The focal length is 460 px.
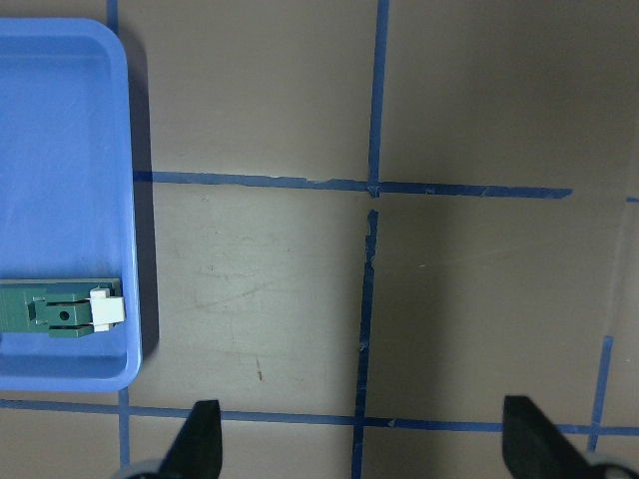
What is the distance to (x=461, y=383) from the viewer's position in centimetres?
46.6

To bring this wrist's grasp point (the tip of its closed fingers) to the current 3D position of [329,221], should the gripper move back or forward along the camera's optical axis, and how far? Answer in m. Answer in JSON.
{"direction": "forward", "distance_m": 0.279}

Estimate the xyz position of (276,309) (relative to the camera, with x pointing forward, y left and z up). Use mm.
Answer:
(455, 47, -70)

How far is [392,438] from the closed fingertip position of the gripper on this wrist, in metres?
0.35

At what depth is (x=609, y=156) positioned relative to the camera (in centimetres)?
42.7

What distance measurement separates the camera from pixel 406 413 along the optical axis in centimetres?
47.2

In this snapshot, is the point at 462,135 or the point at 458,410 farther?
the point at 458,410

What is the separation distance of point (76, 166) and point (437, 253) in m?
0.35

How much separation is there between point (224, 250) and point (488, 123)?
0.28 meters

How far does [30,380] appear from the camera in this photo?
43.4 centimetres

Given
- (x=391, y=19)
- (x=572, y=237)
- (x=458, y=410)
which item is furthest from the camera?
(x=458, y=410)

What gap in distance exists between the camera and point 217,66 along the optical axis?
41.7cm

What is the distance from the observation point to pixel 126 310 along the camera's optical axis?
1.374ft

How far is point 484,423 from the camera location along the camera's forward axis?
0.47 m

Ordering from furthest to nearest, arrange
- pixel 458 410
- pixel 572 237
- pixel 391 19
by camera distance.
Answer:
pixel 458 410 > pixel 572 237 > pixel 391 19

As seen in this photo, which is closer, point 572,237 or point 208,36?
point 208,36

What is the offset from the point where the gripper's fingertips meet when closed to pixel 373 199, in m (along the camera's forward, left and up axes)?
(0.275, -0.035, 0.096)

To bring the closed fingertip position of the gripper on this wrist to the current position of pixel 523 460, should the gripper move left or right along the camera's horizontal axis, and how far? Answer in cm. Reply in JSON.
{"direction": "right", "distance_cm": 4.4}

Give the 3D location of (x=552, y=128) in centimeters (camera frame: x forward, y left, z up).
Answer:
(42.3, -21.0, 10.1)

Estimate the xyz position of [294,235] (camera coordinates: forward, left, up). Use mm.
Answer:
(442, 29, 4)

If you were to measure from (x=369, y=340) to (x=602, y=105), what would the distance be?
0.31 meters

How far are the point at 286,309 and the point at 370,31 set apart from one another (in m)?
0.27

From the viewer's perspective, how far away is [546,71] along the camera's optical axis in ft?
1.36

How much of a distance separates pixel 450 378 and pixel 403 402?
53mm

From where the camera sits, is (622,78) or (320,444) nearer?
(622,78)

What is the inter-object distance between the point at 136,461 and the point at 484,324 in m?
0.39

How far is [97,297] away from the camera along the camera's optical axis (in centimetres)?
40.7
